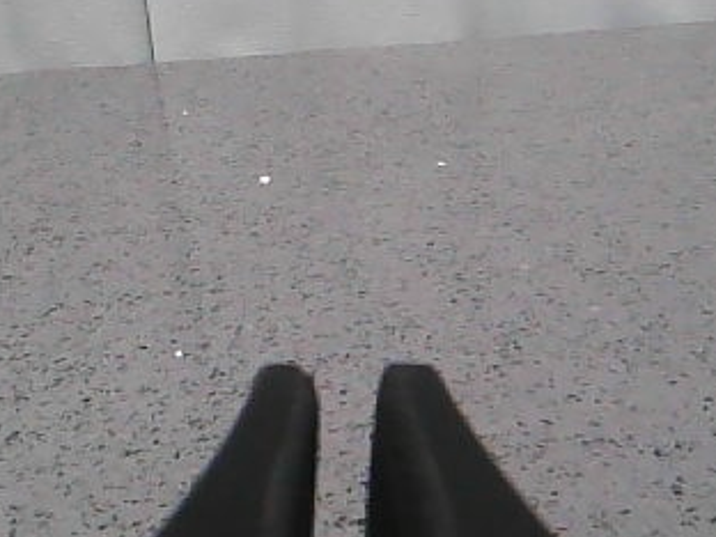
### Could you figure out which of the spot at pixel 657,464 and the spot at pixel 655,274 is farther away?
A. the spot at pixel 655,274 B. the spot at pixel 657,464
A. the spot at pixel 655,274

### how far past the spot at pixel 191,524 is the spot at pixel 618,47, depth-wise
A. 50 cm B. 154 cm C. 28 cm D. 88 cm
A. 50 cm

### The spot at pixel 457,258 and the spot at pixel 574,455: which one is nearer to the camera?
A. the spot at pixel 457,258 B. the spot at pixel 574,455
B. the spot at pixel 574,455

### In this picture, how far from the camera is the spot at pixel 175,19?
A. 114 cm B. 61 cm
B. 61 cm

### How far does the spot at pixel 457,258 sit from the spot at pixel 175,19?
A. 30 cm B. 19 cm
A. 30 cm

